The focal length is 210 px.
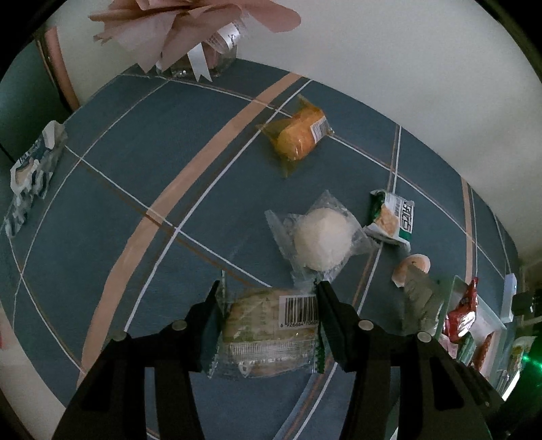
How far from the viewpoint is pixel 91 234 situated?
17.7 cm

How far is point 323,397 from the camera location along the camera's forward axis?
0.15 m

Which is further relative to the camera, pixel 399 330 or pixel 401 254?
pixel 401 254

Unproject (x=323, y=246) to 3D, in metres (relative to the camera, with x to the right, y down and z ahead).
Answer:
(0.043, 0.011, 0.166)

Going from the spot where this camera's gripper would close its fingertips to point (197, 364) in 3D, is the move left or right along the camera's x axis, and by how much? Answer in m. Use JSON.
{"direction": "left", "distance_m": 0.026}

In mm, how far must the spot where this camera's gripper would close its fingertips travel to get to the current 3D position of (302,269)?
48

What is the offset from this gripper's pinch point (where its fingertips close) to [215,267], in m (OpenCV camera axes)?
(-0.050, -0.002, 0.058)

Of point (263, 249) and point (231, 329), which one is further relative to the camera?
point (263, 249)

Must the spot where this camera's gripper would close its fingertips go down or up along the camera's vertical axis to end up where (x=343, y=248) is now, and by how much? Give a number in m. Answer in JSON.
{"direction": "up", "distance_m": 0.021}

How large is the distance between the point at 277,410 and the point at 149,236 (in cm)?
21.6

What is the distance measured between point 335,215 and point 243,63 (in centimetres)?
39.3

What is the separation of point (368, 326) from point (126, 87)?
1.704ft

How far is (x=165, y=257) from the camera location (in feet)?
0.60

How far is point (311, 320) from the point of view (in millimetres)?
99

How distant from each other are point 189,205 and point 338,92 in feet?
1.16

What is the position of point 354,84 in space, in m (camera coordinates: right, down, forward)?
(0.163, -0.284, 0.302)

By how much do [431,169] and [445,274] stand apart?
200mm

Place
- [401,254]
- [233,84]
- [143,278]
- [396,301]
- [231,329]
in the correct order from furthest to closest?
[233,84] > [401,254] > [396,301] > [143,278] > [231,329]

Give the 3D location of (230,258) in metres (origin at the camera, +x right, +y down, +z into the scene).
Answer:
(-0.037, 0.025, 0.193)

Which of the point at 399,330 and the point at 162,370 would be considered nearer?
the point at 162,370

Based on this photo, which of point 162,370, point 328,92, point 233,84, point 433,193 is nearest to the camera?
point 162,370

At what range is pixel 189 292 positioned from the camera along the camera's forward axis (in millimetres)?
177

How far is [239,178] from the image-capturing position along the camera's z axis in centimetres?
22.5

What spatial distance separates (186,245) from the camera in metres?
0.19

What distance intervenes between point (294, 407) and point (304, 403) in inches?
0.41

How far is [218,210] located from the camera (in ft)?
0.68

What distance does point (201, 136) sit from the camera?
0.790ft
